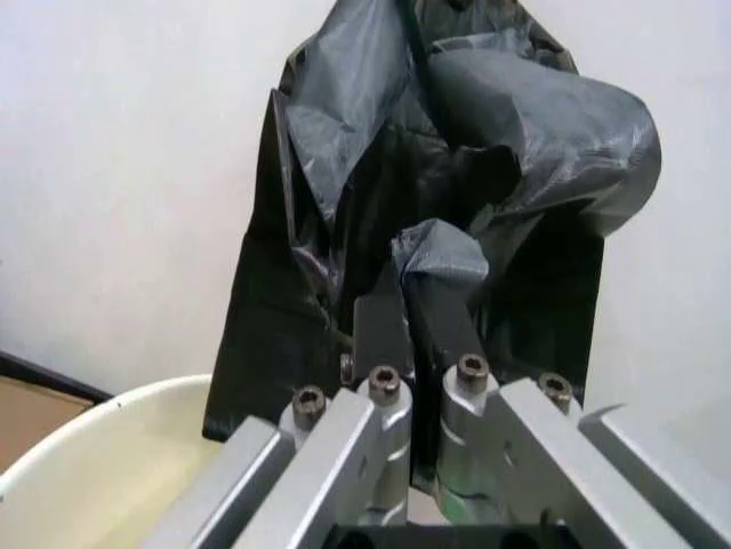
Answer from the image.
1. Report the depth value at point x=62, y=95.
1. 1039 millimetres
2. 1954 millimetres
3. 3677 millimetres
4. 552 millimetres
4
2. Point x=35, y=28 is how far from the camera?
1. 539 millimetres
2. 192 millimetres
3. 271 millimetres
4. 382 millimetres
1
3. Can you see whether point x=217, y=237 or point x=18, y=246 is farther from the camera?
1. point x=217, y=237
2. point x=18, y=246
2
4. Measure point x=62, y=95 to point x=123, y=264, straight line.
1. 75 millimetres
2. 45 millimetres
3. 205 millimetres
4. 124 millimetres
3
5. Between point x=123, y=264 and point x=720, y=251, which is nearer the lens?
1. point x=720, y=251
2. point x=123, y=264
1
